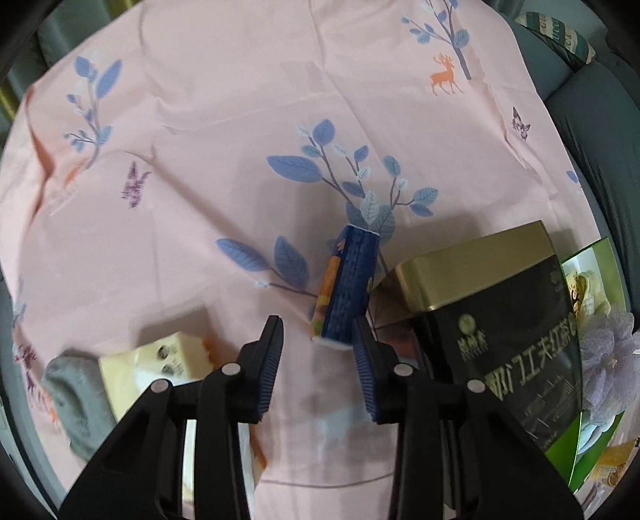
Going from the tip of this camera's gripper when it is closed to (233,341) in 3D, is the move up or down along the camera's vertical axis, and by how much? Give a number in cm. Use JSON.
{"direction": "down", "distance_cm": 2.5}

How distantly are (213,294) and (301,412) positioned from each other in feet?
0.379

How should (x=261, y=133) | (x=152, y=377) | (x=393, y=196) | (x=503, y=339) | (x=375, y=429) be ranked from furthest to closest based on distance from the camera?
(x=261, y=133), (x=393, y=196), (x=375, y=429), (x=152, y=377), (x=503, y=339)

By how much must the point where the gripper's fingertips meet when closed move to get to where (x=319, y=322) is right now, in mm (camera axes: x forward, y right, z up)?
(5, -2, 3)

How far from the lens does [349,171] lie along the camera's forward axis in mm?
228

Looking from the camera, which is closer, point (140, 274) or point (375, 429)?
point (375, 429)

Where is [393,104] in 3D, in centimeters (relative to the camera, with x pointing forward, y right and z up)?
(25.9, 9.2, 20.2)

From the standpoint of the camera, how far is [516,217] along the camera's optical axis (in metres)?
0.221

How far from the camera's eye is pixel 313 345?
0.579 ft

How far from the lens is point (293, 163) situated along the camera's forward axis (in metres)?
0.229

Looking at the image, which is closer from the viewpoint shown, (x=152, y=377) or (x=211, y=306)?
(x=152, y=377)

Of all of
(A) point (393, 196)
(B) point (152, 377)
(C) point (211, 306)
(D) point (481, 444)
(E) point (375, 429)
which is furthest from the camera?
(A) point (393, 196)

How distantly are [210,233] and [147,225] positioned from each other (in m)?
0.089

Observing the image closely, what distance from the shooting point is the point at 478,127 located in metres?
0.260

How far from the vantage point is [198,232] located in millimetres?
188

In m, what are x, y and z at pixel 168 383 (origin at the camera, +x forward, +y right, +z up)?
(0.066, -0.053, -0.042)

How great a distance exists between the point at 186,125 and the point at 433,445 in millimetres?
360

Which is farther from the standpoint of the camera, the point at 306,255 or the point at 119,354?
the point at 306,255

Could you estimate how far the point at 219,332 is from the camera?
17.7 cm

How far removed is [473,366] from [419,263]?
54 millimetres

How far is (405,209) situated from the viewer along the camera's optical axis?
215 millimetres

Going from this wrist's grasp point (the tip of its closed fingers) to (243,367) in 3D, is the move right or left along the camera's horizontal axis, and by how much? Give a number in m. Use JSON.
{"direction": "left", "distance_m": 0.030}

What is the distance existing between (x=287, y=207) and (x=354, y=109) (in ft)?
0.517

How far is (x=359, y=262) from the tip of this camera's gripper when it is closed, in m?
0.045

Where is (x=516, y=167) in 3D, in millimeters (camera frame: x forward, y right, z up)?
(248, 277, 134)

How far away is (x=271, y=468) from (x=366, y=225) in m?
0.221

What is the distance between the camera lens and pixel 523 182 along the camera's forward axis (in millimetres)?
240
